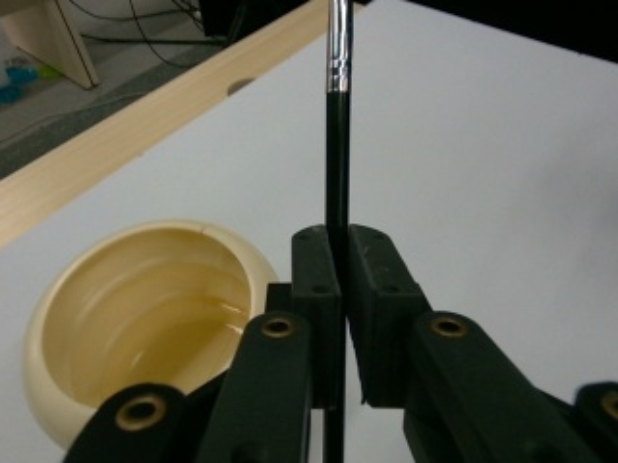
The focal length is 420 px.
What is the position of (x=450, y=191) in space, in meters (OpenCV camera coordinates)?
(0.112, -0.031, 0.333)

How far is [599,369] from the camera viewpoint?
0.804 feet

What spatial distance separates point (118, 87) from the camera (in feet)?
5.304

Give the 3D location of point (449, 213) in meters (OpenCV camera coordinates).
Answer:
(0.106, -0.014, 0.319)

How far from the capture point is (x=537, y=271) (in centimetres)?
28.7

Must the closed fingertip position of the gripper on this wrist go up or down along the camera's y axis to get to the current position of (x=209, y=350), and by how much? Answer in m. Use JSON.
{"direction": "down", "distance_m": 0.061}

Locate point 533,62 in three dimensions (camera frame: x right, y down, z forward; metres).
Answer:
(0.239, -0.180, 0.447)

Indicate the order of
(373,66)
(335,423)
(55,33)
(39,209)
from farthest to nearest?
(55,33)
(373,66)
(39,209)
(335,423)

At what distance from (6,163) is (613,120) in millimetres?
1610

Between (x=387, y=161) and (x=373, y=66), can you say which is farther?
(x=373, y=66)

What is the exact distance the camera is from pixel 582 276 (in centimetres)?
28.4

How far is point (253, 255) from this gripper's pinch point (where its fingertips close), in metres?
0.071

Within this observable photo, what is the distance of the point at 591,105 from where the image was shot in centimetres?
40.1

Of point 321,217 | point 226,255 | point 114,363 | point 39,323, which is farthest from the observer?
point 321,217

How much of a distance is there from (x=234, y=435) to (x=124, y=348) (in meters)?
0.195

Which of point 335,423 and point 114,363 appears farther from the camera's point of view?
point 114,363

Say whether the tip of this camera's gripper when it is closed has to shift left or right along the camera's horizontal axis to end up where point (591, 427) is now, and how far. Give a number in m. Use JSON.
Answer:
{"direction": "right", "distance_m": 0.030}

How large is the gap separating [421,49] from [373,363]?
464 mm

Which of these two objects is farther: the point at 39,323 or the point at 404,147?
the point at 404,147

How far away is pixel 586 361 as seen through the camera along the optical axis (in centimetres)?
24.8

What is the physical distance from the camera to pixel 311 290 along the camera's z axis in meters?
0.075

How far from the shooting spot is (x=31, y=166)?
15.03 inches

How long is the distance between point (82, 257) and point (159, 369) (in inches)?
3.60

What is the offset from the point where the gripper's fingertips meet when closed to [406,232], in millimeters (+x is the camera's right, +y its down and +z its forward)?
(63, -7, 193)

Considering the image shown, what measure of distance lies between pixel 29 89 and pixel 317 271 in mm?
1961

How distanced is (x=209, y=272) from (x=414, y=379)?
0.509 ft

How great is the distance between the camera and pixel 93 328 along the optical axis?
192 millimetres
